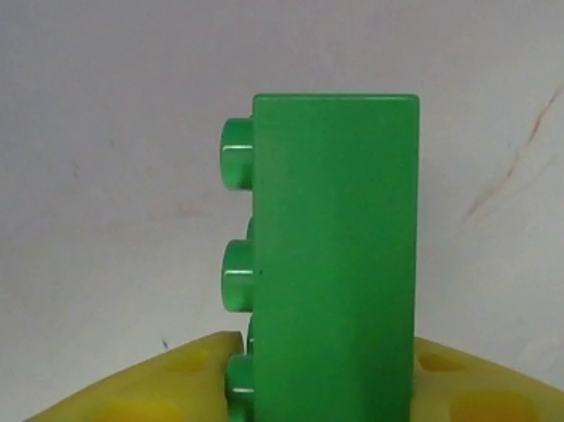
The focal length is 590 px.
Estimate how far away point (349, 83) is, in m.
0.13
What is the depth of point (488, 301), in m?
0.13
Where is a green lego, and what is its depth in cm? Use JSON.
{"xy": [320, 270], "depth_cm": 6.9}
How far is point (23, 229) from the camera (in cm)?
13.2
